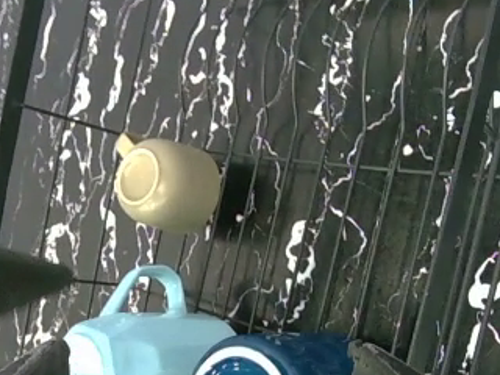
Prompt: Which lies at a smaller distance from the gripper's fingertips, the dish rack at 336,42 or the beige mug at 166,185?
Response: beige mug

Prompt: I need the light blue mug at 141,352 at the dish rack at 336,42. Do I move it left or right in the picture?
Response: right

Prompt: Relative to where the beige mug at 166,185 is in the frame, is the light blue mug at 141,352 up or down?
Response: down

